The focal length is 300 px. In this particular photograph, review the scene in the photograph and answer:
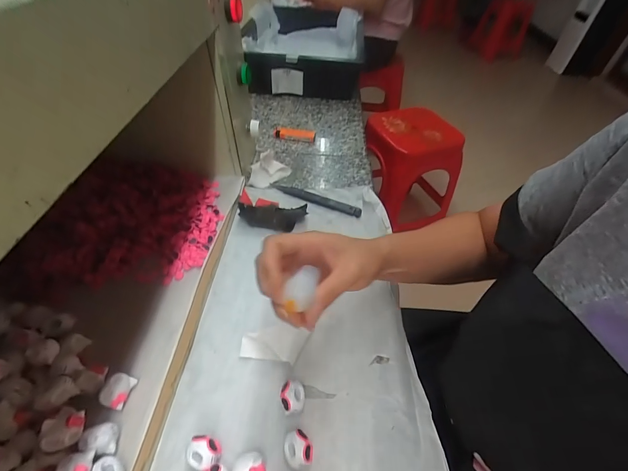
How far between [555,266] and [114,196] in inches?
18.72

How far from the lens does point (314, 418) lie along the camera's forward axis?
0.877 feet

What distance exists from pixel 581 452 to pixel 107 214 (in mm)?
485

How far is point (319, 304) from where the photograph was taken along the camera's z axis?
8.98 inches

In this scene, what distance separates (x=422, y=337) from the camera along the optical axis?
1.406 feet

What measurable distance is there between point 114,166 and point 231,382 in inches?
13.96

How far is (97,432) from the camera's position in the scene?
0.752 feet

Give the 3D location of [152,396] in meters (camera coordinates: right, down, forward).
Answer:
(-0.138, 0.139, 0.260)

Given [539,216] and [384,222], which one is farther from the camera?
[384,222]

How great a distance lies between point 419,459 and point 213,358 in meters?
0.201

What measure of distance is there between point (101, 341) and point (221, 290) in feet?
0.425

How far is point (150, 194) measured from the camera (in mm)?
402

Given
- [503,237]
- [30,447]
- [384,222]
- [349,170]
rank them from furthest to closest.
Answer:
[349,170] > [384,222] > [503,237] > [30,447]

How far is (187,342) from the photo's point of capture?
0.975 ft

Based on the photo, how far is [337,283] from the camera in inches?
9.25

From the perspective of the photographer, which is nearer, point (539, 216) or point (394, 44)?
point (539, 216)

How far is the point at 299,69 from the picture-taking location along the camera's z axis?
66.8 cm

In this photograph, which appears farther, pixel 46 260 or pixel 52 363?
pixel 46 260

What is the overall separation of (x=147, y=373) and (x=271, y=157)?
34.9 cm

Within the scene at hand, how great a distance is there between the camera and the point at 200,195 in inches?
16.55

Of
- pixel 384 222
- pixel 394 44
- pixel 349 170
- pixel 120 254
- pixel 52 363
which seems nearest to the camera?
pixel 52 363

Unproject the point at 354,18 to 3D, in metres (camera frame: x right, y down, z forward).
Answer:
(0.128, -0.689, 0.962)

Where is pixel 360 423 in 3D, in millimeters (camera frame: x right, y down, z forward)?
(41, 166, 267)
